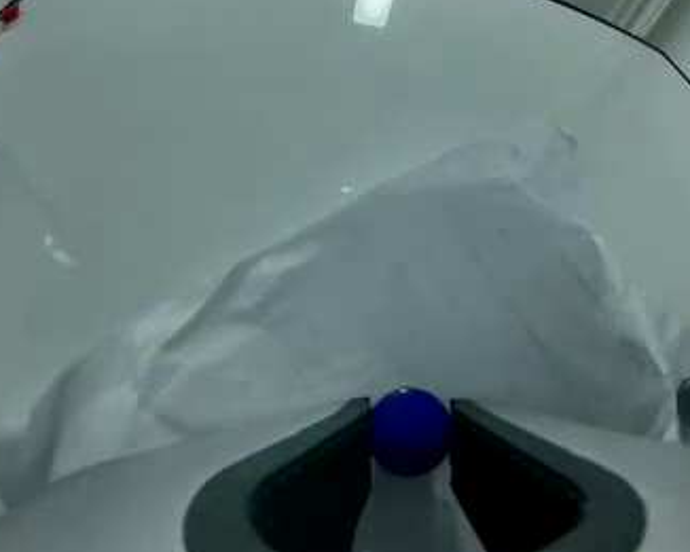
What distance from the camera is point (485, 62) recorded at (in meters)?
0.218

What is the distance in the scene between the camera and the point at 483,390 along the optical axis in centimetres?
11.7

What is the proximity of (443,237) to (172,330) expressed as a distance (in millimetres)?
119

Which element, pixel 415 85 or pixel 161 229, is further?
pixel 415 85

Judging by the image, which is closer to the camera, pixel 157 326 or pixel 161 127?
pixel 157 326

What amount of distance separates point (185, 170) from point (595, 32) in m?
0.622

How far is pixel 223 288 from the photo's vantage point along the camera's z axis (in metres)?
0.125

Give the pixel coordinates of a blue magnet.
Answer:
(409,430)

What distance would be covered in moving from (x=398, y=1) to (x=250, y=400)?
355mm

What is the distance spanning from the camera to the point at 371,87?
18.3cm

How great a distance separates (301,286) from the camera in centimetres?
12.8

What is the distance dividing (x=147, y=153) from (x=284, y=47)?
4.74 inches

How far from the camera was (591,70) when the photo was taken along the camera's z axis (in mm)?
255

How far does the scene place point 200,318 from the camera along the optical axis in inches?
4.70

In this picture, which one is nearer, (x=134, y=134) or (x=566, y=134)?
(x=134, y=134)

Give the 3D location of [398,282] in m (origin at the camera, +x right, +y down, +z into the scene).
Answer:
(0.022, 0.003, 0.132)

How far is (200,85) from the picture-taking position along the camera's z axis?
6.71 inches

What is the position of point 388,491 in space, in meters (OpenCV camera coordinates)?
(0.013, 0.077, 0.103)
